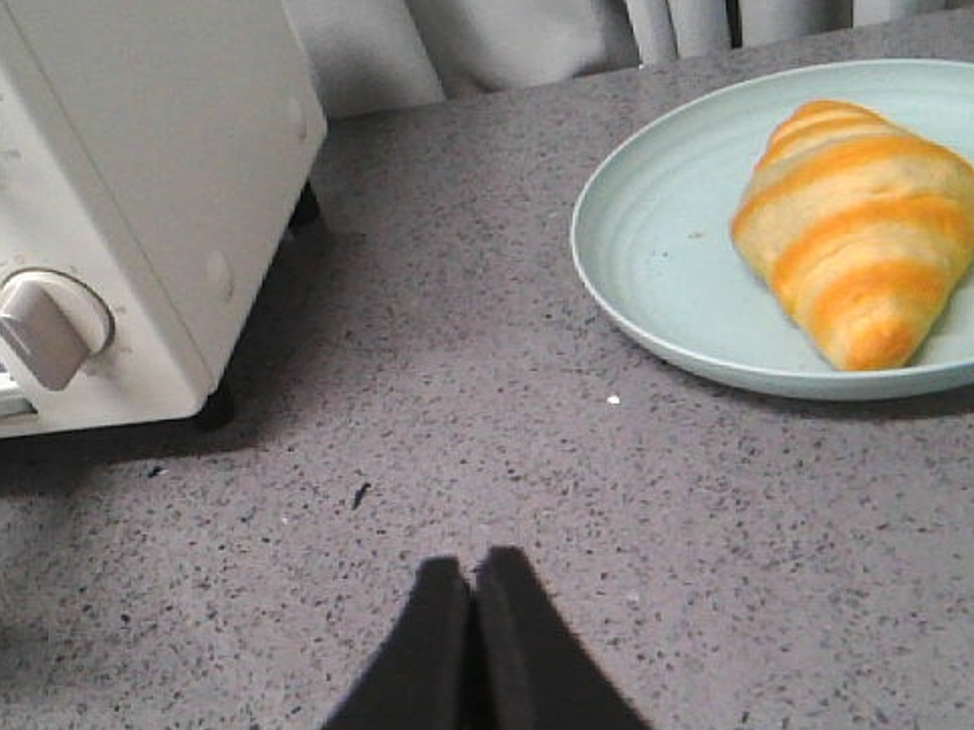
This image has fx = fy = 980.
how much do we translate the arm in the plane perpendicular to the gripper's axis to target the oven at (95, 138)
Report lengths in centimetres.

Move 11.6cm to the left and 2.7cm up.

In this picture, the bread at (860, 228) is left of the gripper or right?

The bread at (860, 228)? right.

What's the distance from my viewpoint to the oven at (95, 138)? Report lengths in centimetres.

Depth: 30.3cm.

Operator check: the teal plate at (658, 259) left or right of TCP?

From what I can see, right.

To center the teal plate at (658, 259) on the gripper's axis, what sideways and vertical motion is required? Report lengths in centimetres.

It's 7.3cm to the right and 3.1cm down.

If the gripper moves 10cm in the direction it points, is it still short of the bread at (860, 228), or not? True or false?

true

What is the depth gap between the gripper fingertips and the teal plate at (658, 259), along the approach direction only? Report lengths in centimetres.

About 28.4cm, forward only.

